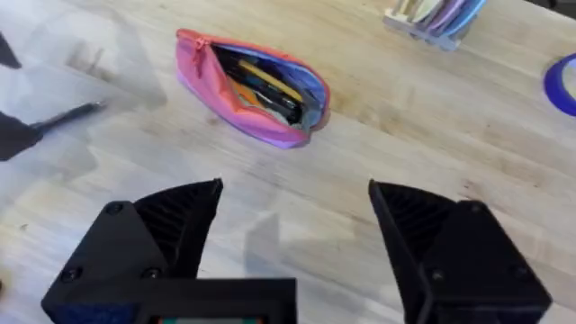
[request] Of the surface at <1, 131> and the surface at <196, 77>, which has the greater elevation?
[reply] surface at <1, 131>
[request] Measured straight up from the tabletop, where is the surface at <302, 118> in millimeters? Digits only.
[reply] 31
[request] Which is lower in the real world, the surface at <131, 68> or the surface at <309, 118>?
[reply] surface at <131, 68>
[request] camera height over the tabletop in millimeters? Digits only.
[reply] 458
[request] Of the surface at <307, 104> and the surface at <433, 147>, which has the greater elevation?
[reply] surface at <307, 104>
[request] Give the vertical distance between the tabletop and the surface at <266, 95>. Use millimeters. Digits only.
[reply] 29
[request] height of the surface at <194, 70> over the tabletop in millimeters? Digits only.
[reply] 52
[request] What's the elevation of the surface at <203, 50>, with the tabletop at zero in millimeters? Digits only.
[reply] 88
